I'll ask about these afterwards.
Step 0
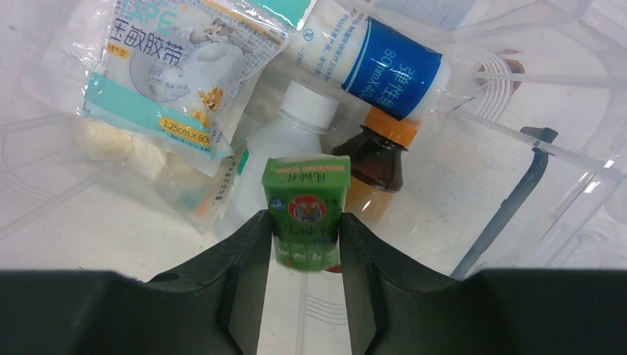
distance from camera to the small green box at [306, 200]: 12.7 centimeters
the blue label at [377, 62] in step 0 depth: 13.4 centimeters
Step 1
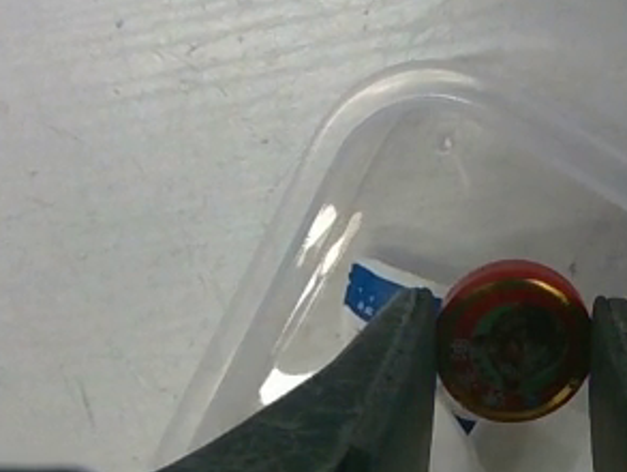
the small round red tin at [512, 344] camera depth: 14.2 centimeters
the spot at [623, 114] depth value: 16.0 centimeters
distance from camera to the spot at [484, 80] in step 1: 16.6 centimeters
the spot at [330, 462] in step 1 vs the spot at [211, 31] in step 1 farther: The spot at [211, 31] in step 1
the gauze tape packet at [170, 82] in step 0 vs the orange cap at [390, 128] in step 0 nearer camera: The gauze tape packet
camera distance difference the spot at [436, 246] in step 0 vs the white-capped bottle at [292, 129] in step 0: 6.9 centimeters
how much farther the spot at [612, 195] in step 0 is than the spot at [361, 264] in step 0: 13.4 centimeters
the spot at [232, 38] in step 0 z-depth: 12.7 centimeters
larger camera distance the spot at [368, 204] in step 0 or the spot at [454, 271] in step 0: The spot at [454, 271] in step 0
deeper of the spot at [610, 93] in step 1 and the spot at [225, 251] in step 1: The spot at [225, 251] in step 1
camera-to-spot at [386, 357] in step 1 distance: 11.4 centimeters
